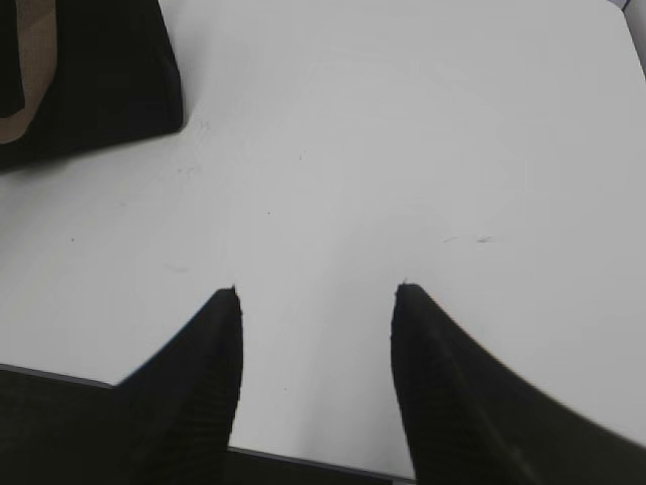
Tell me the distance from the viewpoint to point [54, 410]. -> about 32.0 cm
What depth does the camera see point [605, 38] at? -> about 54.1 cm
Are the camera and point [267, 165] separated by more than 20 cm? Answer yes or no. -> yes
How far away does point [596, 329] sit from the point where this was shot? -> about 35.6 cm
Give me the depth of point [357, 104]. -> about 47.6 cm
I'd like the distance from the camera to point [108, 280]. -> about 36.8 cm
